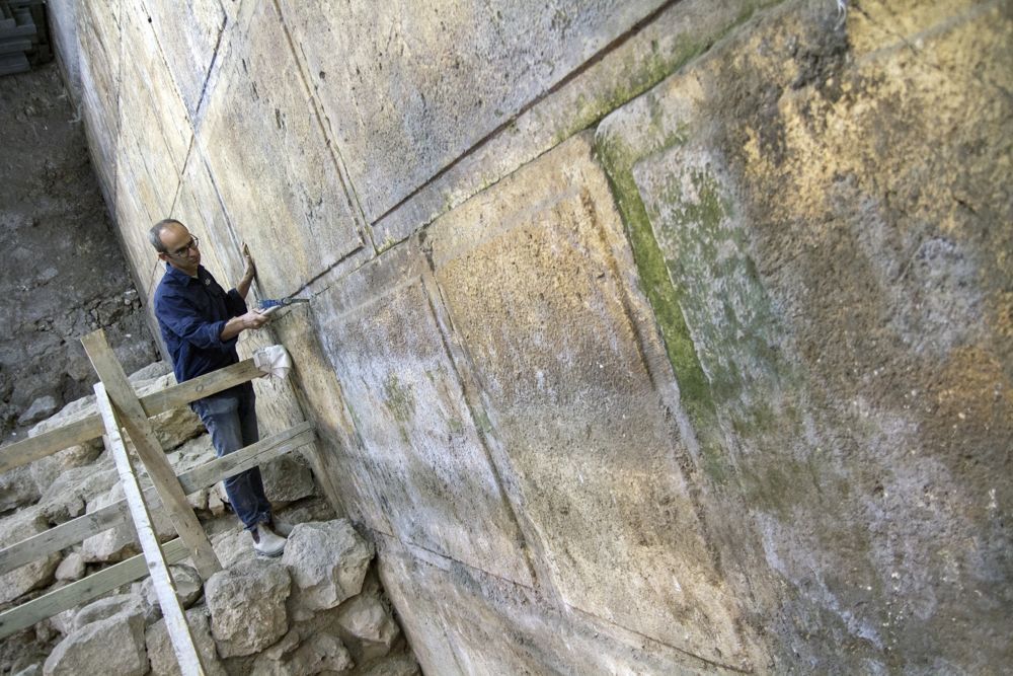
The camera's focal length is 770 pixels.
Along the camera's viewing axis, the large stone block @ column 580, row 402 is 1.9 metres out.
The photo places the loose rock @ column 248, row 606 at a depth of 3.4 metres.
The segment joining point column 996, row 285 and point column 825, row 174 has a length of 0.3 metres.
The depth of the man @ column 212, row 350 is 3.6 metres.
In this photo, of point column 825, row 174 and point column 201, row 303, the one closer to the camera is point column 825, row 174.
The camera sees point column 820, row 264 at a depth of 1.4 metres.
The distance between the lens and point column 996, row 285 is 1.2 metres.
